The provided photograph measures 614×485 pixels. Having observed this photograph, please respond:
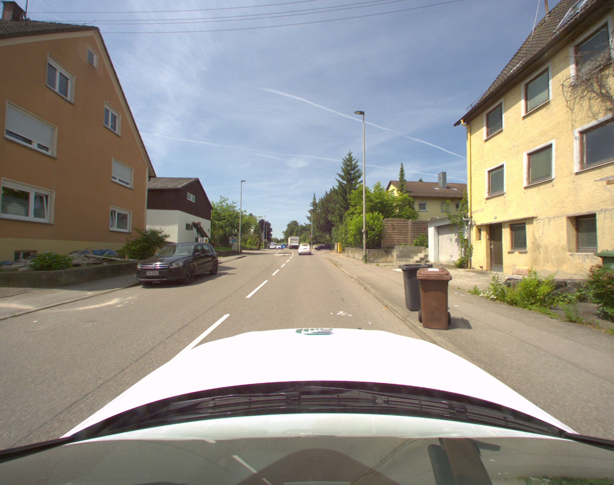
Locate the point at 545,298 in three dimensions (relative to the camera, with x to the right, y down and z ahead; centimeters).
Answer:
(484, 117, 474)

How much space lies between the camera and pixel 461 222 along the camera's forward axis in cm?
1094

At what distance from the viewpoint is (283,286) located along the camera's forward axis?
7941 mm

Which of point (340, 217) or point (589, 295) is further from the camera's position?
point (340, 217)

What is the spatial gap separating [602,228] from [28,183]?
18.7 meters

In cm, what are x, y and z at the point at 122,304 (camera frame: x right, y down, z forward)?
(-485, 161, 590)

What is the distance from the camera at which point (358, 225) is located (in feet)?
51.2

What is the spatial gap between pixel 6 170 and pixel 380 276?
14.2 meters

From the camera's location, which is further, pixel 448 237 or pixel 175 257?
pixel 448 237

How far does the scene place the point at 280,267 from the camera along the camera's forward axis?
14.6 m

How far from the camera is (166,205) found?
22.2m

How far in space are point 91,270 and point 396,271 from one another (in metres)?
12.2

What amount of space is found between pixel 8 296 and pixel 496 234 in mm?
16159

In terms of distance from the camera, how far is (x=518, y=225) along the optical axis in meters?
8.54

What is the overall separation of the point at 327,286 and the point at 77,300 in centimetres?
720

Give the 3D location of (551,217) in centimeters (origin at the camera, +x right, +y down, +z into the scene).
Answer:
(735, -70, 703)

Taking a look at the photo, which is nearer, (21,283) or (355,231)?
(21,283)

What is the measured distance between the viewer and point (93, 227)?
39.4ft

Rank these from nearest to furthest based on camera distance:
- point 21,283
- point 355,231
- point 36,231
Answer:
point 21,283, point 36,231, point 355,231

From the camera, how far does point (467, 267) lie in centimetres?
1063

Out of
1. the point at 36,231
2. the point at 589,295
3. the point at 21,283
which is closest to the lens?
the point at 589,295

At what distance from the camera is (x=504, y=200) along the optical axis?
8848 millimetres

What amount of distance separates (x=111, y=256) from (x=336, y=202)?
86.1 feet
